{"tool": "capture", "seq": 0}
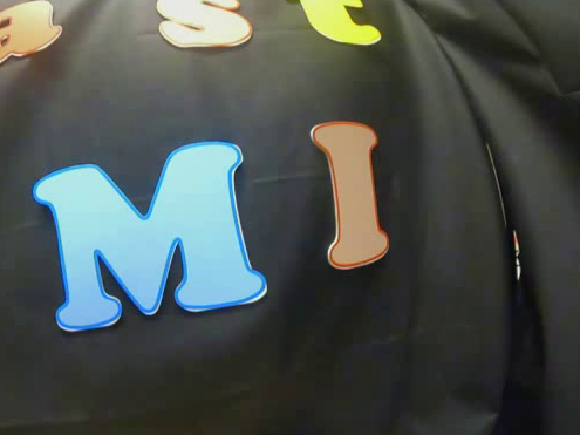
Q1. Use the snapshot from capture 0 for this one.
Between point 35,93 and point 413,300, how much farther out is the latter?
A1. 18.7 cm

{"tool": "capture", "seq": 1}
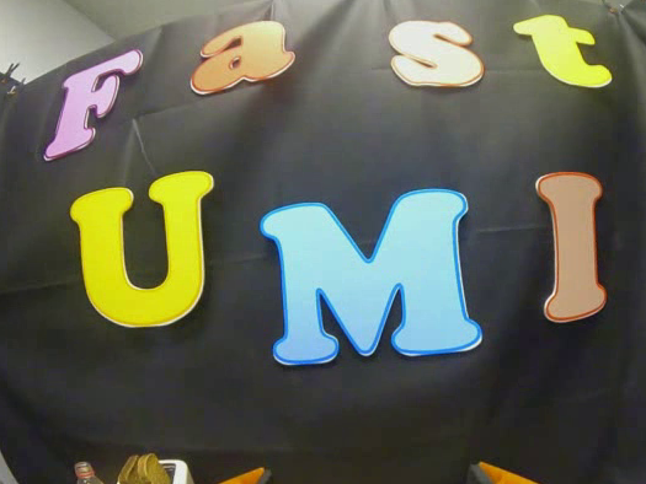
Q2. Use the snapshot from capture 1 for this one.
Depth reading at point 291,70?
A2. 74.4 cm

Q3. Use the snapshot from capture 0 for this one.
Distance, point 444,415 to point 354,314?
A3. 35.8 cm

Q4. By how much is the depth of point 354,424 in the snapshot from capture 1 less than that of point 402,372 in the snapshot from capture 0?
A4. 10.0 cm

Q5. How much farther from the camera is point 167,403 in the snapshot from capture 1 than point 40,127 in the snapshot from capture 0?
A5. 11.2 cm

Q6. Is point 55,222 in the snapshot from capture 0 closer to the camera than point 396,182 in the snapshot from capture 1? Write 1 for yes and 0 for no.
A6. 1

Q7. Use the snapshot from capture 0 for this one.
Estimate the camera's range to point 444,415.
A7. 68.2 cm

